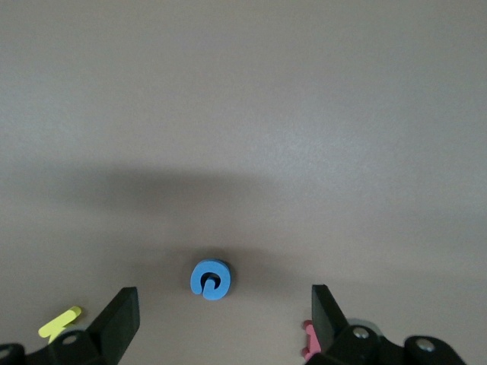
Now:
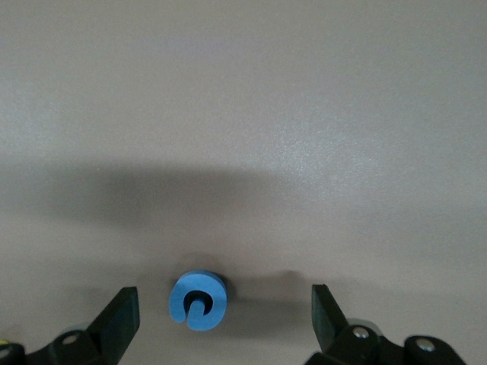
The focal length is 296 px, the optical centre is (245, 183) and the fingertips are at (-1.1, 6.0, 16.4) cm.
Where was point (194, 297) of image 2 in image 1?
[208, 277]
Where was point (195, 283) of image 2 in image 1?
[208, 266]
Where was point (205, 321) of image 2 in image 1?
[216, 293]
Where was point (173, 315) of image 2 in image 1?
[193, 288]
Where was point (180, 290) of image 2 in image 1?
[198, 271]
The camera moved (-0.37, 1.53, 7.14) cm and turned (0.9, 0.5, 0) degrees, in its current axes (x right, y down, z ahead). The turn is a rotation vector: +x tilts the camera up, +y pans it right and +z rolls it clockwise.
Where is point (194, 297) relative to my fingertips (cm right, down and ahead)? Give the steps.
In image 1: (208, 277)
Lens distortion: small
Without the rotation = (208, 277) rotated by (-0.9, -0.5, 0) degrees = (205, 282)
Shift in y = 282 − 297 = -15 px
Pixels from centre = 282 − 183 = 99 px
Depth = (focal length × move down − pixels from centre × move ahead) ÷ shift = (296 × 1.53 − 99 × 7.14) ÷ (-15) = (452.88 − 706.86) ÷ (-15) = -253.98 ÷ (-15) = 16.9 cm
Right of the camera = (x − centre x) × depth ÷ focal length = (194 − 245) × 16.9 ÷ 296 = -2.9 cm
Down from the camera = (y − centre y) × depth ÷ focal length = (297 − 183) × 16.9 ÷ 296 = 6.5 cm
Offset = (right, down, depth) − fingertips = (-2.9, 6.5, 16.9) − (-1.1, 6.0, 16.4) = (-1.8, 0.5, 0.5) cm
Between the fingers? yes
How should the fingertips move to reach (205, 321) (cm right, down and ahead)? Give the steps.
In image 1: (216, 293)
Lens distortion: small
Without the rotation = (216, 293) rotated by (-0.9, -0.5, 0) degrees = (213, 298)
Shift in y = 298 − 321 = -23 px
Pixels from centre = 298 − 183 = 115 px
Depth = (focal length × move down − pixels from centre × move ahead) ÷ shift = (296 × 1.53 − 115 × 7.14) ÷ (-23) = (452.88 − 821.1) ÷ (-23) = -368.22 ÷ (-23) = 16.0 cm
Right of the camera = (x − centre x) × depth ÷ focal length = (205 − 245) × 16.0 ÷ 296 = -2.2 cm
Down from the camera = (y − centre y) × depth ÷ focal length = (321 − 183) × 16.0 ÷ 296 = 7.5 cm
Offset = (right, down, depth) − fingertips = (-2.2, 7.5, 16.0) − (-1.1, 6.0, 16.4) = (-1.1, 1.5, -0.4) cm
Between the fingers? maybe
